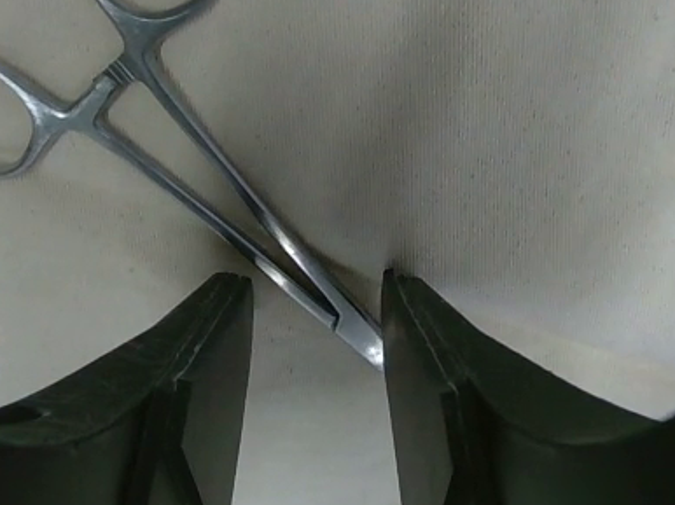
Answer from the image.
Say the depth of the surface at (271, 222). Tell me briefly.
Roughly 143 mm.

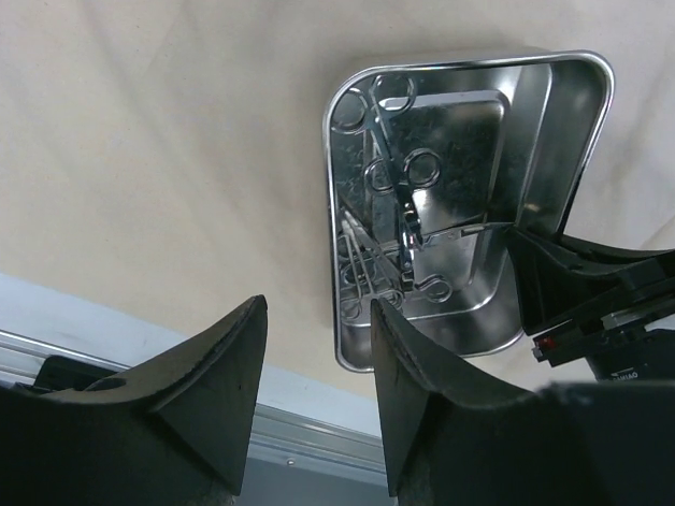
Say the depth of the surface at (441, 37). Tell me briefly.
Roughly 267 mm.

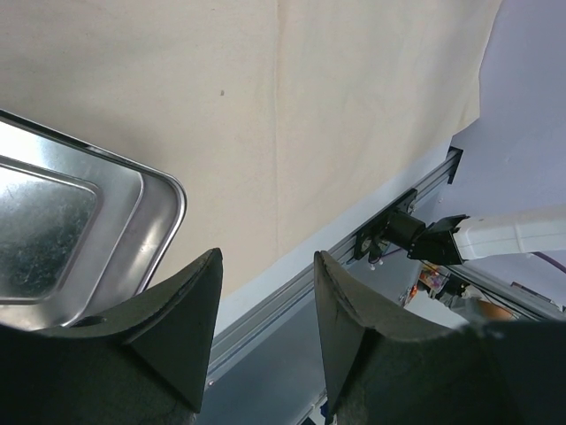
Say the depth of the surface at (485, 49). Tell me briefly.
Roughly 682 mm.

